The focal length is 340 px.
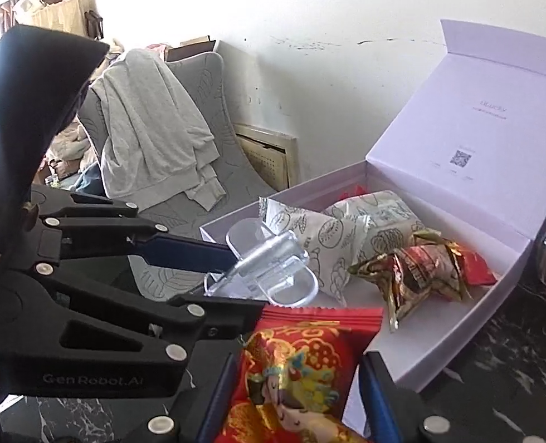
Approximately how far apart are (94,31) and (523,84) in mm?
2956

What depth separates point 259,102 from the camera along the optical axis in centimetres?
99.8

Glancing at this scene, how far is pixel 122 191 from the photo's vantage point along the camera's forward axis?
77.1 cm

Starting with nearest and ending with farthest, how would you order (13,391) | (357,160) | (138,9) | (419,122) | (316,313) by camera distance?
(13,391) → (316,313) → (419,122) → (357,160) → (138,9)

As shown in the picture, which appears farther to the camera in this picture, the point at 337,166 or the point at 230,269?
the point at 337,166

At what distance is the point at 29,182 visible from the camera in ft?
0.243

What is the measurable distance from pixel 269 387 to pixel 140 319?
52 millimetres

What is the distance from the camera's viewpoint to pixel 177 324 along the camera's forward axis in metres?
0.118

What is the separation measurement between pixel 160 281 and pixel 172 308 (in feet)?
2.263

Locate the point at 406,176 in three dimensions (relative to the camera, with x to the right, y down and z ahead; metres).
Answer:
(0.146, -0.053, 0.360)

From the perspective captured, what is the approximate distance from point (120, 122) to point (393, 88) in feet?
2.048

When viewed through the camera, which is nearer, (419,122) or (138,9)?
(419,122)

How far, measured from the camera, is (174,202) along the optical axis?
0.882 m

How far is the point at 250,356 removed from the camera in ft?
0.372

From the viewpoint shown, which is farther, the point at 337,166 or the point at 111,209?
the point at 337,166

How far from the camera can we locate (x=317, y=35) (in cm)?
70.8

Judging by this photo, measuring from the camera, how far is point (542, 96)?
289mm

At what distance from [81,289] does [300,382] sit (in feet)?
0.267

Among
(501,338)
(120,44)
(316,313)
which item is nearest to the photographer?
(316,313)

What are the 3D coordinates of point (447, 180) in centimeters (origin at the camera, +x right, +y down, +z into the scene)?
(17.9, -4.7, 32.4)

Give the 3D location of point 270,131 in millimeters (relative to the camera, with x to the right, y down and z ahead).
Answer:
(-10, -272, 1013)

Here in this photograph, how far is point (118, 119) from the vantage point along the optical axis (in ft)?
2.511

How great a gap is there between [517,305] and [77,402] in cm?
40.8
